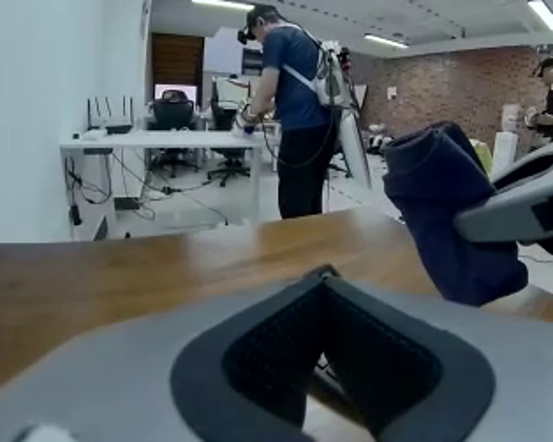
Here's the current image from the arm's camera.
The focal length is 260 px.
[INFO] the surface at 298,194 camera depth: 1.282 metres
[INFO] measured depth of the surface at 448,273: 0.183 metres
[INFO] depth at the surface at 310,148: 1.169 metres
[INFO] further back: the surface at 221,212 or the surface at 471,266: the surface at 221,212
